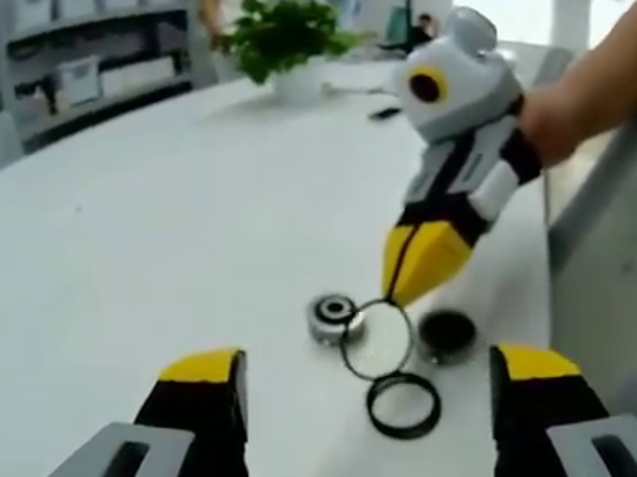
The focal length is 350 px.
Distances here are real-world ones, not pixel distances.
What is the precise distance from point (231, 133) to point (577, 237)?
0.649 meters

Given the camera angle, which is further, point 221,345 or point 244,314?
point 244,314

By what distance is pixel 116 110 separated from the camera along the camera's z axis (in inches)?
89.25

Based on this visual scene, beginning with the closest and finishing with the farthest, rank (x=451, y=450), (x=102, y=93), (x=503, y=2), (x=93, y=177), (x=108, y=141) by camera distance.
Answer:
(x=451, y=450), (x=93, y=177), (x=108, y=141), (x=102, y=93), (x=503, y=2)

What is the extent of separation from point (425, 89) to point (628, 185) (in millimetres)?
229

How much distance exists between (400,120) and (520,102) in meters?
0.524

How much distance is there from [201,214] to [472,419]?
0.357 metres

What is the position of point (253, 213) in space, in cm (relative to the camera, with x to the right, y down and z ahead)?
(-7.6, -2.9, 40.5)

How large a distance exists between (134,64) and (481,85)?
105.88 inches

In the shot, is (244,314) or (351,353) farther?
(244,314)

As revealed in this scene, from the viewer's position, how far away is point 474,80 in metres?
0.183

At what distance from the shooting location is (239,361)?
10.6 cm

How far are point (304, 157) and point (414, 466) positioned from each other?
46.6cm

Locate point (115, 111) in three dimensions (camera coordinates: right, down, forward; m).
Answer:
(-1.632, -0.910, 2.260)

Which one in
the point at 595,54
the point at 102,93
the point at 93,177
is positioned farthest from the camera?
the point at 102,93

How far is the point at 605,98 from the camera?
0.197 metres

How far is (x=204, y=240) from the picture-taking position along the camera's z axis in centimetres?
36.2

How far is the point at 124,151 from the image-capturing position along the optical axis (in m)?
0.665

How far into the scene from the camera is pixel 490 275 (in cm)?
28.1

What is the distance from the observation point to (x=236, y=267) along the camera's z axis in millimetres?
321

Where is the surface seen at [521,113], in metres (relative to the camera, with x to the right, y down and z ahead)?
(0.141, -0.085, 0.201)

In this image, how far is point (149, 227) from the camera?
389 millimetres
